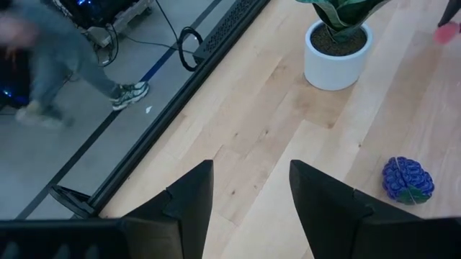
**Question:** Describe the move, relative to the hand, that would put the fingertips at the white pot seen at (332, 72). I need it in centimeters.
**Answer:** right: 14.1cm, up: 2.0cm and forward: 26.8cm

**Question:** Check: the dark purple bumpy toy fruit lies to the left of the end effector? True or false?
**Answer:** false

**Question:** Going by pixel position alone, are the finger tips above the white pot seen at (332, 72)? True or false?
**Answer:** false

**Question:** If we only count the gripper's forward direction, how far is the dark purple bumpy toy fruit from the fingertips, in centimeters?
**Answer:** 13.3cm

